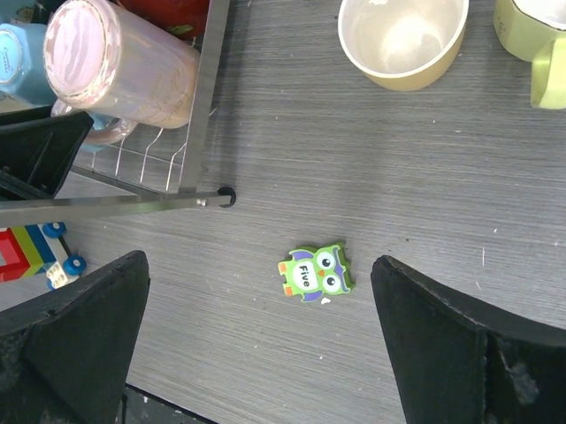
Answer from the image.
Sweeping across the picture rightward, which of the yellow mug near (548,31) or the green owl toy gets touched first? The green owl toy
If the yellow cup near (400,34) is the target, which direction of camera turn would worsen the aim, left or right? Left
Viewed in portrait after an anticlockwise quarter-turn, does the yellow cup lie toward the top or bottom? Top
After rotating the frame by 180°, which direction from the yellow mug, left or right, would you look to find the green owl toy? Right
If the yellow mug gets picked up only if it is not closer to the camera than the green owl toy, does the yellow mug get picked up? No
